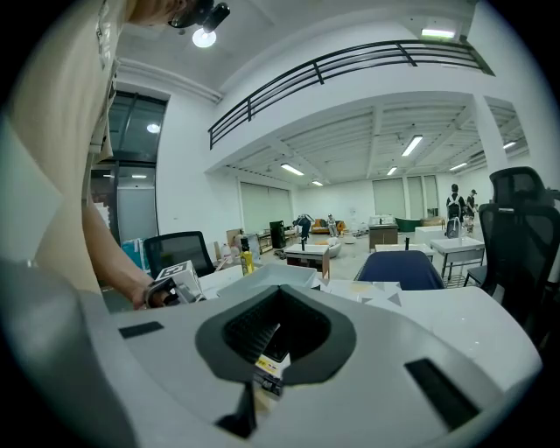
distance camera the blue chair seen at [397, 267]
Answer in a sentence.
Measured from the camera, the blue chair seen at [397, 267] is 45.6 cm away.
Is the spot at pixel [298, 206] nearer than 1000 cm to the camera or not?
yes
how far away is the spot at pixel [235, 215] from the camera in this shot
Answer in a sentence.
Along the camera's viewing axis, the spot at pixel [235, 215] is 396.3 cm out.
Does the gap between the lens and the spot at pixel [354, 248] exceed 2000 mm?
yes
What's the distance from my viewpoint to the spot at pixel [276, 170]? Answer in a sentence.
The spot at pixel [276, 170] has a depth from the camera of 446.4 cm.
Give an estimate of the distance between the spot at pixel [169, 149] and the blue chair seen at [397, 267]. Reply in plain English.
Straight-line distance, the spot at pixel [169, 149] to the blue chair seen at [397, 267]: 406.7 cm.
